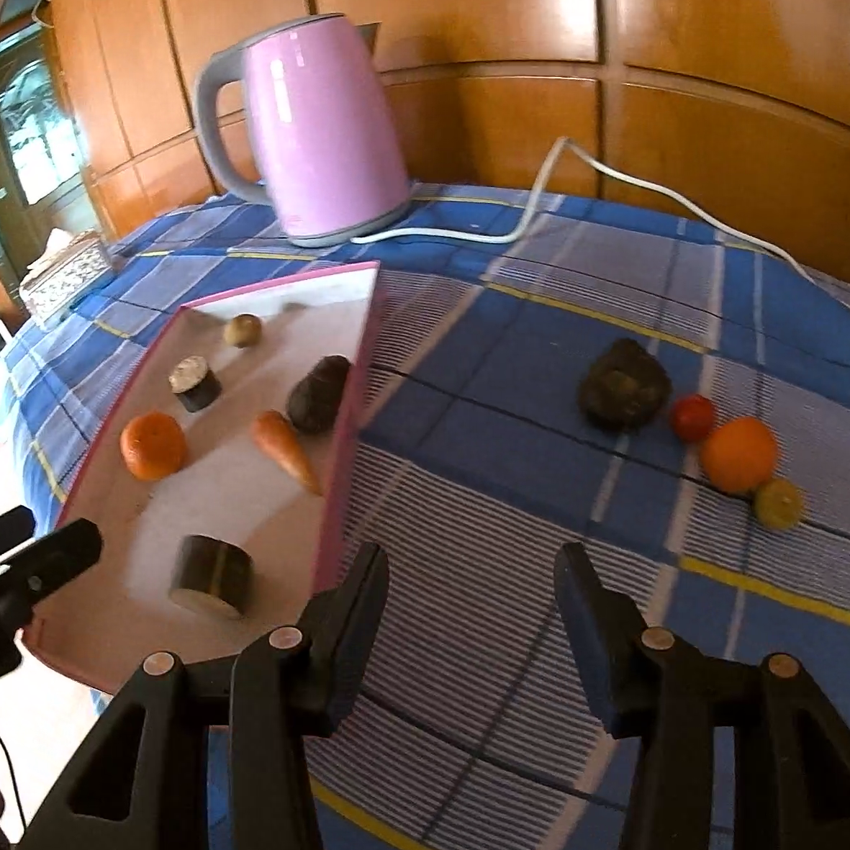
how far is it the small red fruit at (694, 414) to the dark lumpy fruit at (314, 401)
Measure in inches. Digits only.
7.6

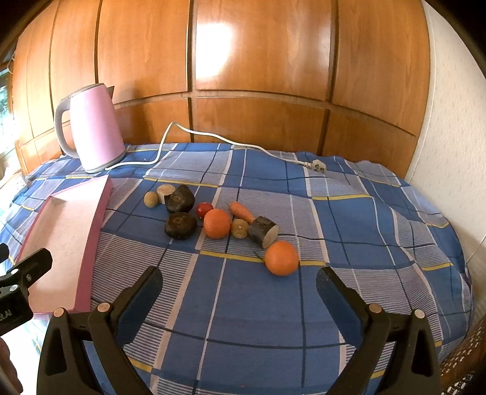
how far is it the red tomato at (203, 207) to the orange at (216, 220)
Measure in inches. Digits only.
1.9

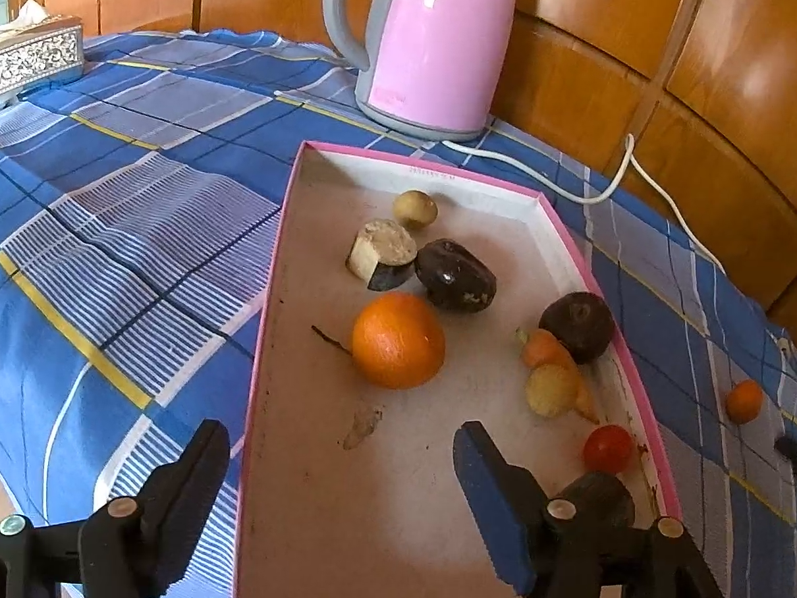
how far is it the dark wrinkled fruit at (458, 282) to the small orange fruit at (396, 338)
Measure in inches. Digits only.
2.3

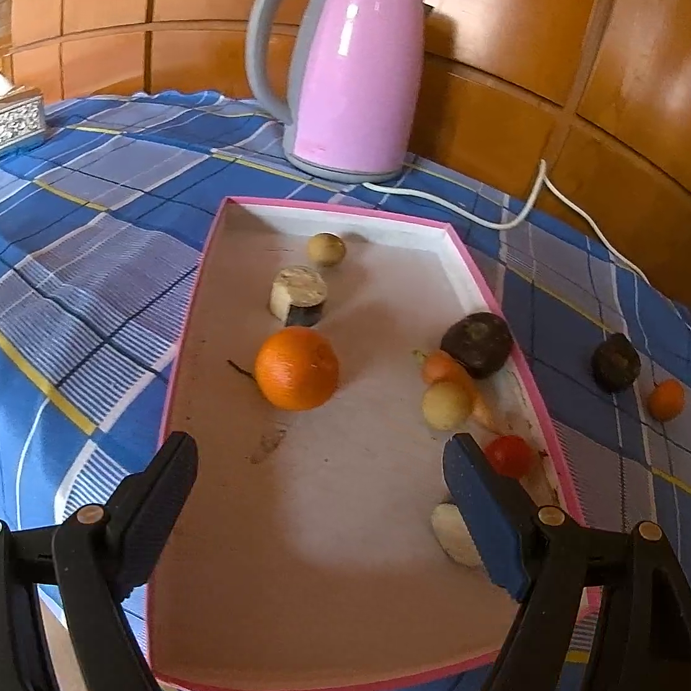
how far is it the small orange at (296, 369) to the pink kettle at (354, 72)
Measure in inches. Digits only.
12.0

